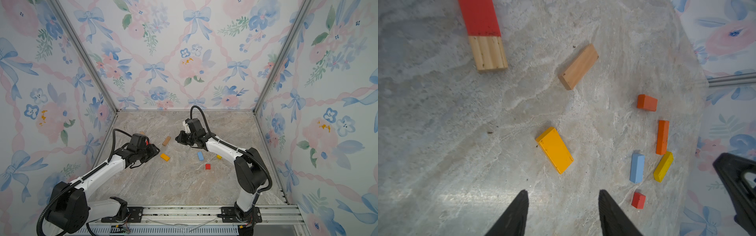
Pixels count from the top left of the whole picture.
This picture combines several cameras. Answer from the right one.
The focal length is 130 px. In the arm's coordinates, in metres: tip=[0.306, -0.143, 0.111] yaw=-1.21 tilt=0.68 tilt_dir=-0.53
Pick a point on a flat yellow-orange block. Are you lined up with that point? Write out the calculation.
Flat yellow-orange block: at (554, 150)
Spot straight below the gripper: (525, 156)
Offset right in the picture ≈ 0.035 m
Offset up in the picture ≈ 0.007 m
Picture right, in the arm's axes = (cos(yaw), sin(yaw)) = (cos(-1.21), sin(-1.21)) = (0.353, -0.936)
Picture up, in the arm's axes = (-sin(yaw), cos(yaw)) = (0.936, 0.353)
Move = offset right * picture right + offset up * picture up = 0.035 * (0.353, -0.936) + 0.007 * (0.936, 0.353) = (0.019, -0.030) m
Target = tip + move = (0.306, -0.143) + (0.019, -0.030) = (0.325, -0.173) m
Length of the move = sqrt(0.019^2 + (-0.030)^2) = 0.036 m
Lined up (within 0.02 m)? 0.036 >= 0.02, so no
